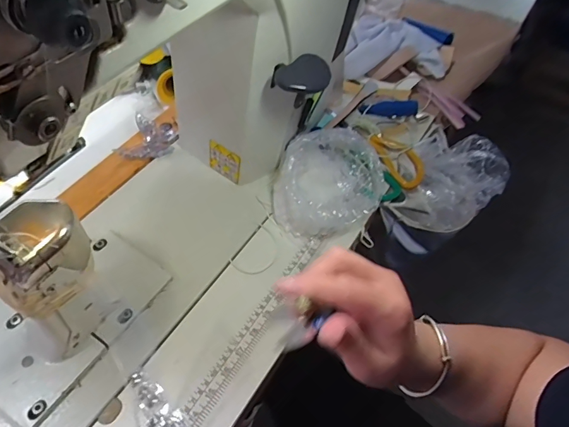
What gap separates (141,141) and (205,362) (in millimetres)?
316

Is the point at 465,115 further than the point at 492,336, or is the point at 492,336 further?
the point at 465,115

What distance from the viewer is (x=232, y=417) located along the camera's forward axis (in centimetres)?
40.6

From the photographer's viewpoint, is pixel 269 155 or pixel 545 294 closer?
pixel 269 155

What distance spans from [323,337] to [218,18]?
319mm

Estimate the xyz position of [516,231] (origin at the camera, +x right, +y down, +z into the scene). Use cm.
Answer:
(67.6, 5.2, 120.6)

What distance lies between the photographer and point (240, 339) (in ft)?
1.497

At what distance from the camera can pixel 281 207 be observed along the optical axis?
539 millimetres

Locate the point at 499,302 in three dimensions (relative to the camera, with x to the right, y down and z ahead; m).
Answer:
(0.723, 0.299, 1.396)

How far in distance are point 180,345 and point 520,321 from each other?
1.421m

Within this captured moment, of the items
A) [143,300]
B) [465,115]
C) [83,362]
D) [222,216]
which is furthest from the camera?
[465,115]

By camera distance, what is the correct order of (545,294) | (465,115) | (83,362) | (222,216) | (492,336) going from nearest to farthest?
(492,336)
(83,362)
(222,216)
(465,115)
(545,294)

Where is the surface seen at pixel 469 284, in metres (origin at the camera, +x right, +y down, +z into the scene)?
(0.604, 0.232, 1.353)

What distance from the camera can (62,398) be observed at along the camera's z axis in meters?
0.404

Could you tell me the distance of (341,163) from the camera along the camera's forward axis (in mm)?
570

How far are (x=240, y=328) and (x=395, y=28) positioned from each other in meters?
0.599

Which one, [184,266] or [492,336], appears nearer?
[492,336]

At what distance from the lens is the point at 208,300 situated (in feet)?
1.595

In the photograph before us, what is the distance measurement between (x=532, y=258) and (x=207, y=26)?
4.148 feet

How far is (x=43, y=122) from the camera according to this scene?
0.202 m

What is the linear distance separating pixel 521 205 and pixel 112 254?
1055 millimetres

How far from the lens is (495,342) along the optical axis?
37.4 centimetres

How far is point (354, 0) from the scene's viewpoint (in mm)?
482
